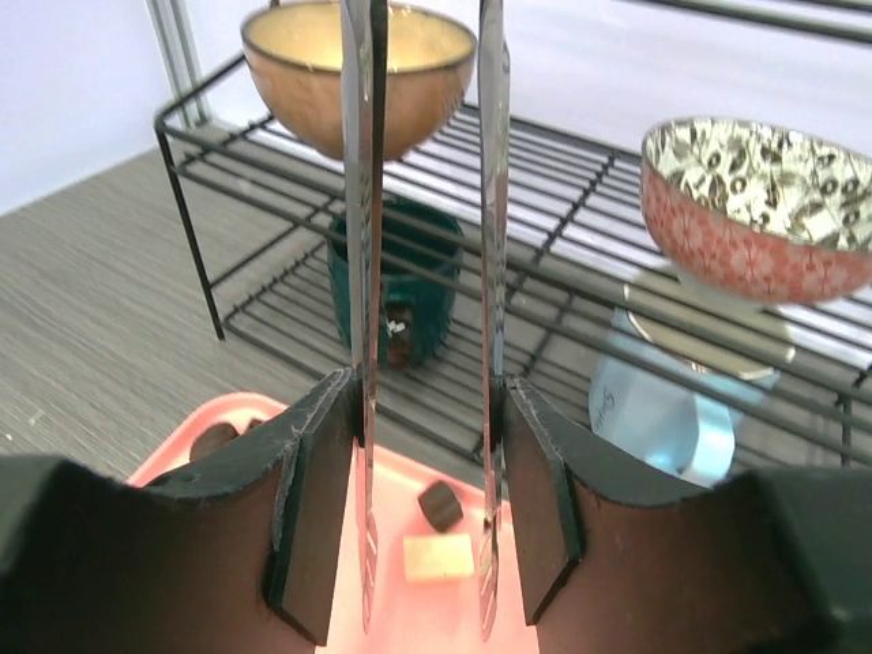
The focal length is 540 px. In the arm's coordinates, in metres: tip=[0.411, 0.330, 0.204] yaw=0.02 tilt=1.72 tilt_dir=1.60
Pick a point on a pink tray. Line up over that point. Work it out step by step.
Pink tray: pixel (433, 616)
Spot straight below the gripper: (412, 628)
Offset right in the image ≈ 0.010 m
Offset up in the image ≈ 0.006 m
Image right, in the arm's axes = (cos(yaw), sin(yaw)) = (cos(0.02), sin(0.02)) = (1.000, 0.020)
Image up, in the arm's axes = (-sin(yaw), cos(yaw)) = (-0.020, 1.000)
Move = offset right × image right + offset up × image up = 0.010 × (1.000, 0.020) + 0.006 × (-0.020, 1.000) = (0.010, 0.006) m
Target = tip + move = (0.411, 0.330) + (0.010, 0.006) = (0.421, 0.336) m
Length of the move = √(0.010² + 0.006²) = 0.012 m
Lined up already (within 0.02 m)? 0.012 < 0.02, so yes
